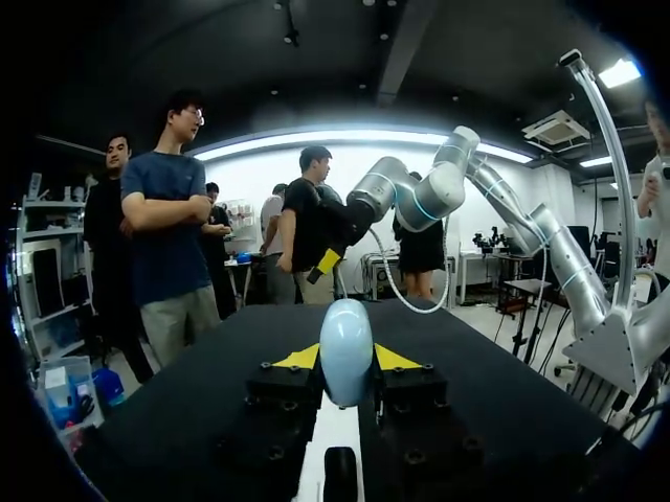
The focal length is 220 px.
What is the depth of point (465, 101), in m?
2.477
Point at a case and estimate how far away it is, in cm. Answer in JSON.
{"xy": [345, 356], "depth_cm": 9.1}
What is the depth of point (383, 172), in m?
0.495
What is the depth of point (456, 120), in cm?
266.4
